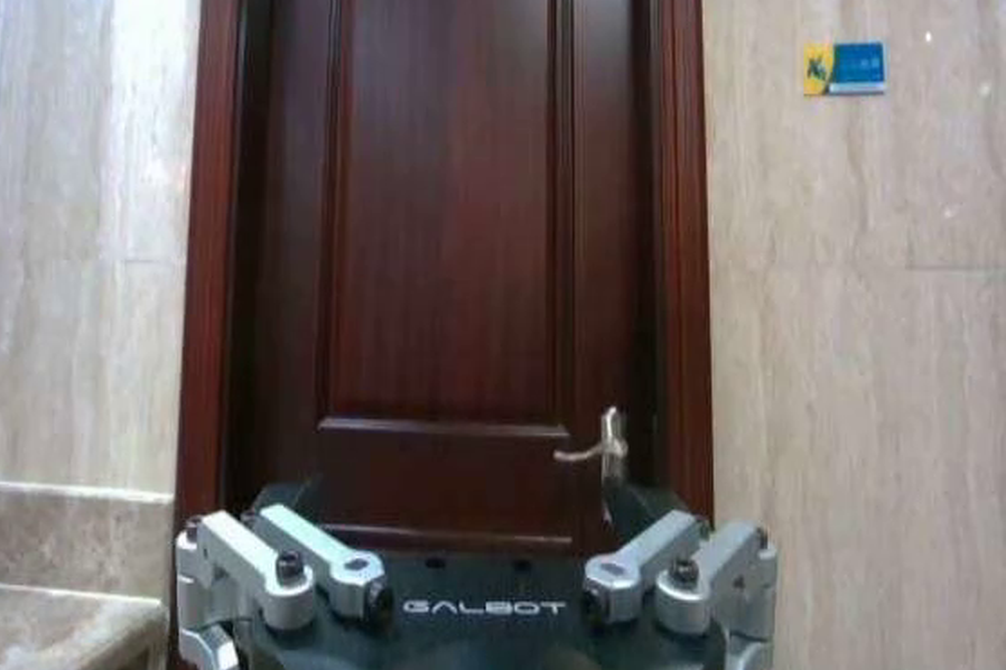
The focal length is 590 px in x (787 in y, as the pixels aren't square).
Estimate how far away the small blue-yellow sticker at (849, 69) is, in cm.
85.5
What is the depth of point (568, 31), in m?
1.04
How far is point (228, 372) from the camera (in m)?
0.93
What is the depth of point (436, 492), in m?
0.98
